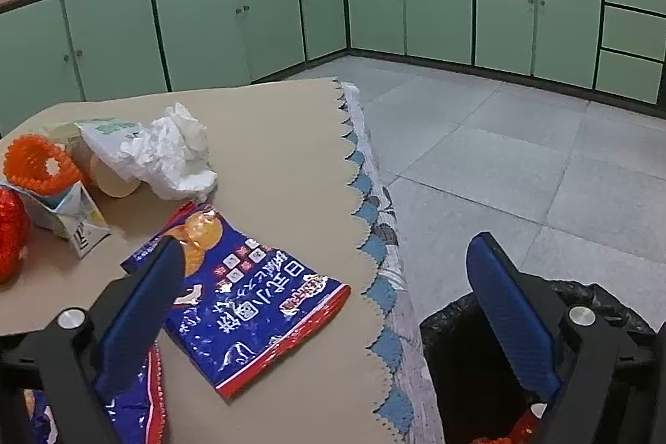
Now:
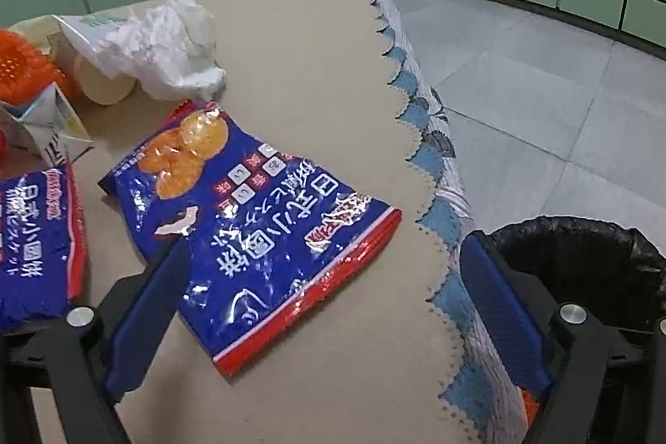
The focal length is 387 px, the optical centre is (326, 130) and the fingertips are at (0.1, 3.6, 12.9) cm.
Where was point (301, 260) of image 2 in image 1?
[277, 322]
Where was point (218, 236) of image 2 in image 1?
[218, 305]
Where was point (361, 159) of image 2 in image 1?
[322, 249]
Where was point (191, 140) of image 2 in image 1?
[194, 235]
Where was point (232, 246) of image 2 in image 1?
[227, 312]
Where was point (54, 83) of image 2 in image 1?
[79, 182]
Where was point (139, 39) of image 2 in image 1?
[149, 152]
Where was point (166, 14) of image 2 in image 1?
[167, 127]
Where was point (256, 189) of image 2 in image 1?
[244, 272]
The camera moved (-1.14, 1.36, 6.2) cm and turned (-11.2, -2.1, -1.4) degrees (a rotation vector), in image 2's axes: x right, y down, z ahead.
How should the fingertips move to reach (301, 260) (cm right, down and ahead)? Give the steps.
In image 1: (277, 322)
Lens distortion: too large to triangulate
Estimated depth: about 13.4 cm
Right of the camera: about -0.9 cm
Down from the camera: about 4.7 cm
From the fingertips = (right, down, depth) - fingertips = (-0.9, 4.7, 13.4) - (0.1, 3.6, 12.9) = (-1.0, 1.1, 0.5) cm
Between the fingers? maybe
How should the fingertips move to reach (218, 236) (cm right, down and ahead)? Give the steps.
In image 1: (218, 305)
Lens distortion: too large to triangulate
Estimated depth: about 14.2 cm
Right of the camera: about -4.2 cm
Down from the camera: about 4.1 cm
From the fingertips = (right, down, depth) - fingertips = (-4.2, 4.1, 14.2) - (0.1, 3.6, 12.9) = (-4.3, 0.5, 1.3) cm
Between the fingers? maybe
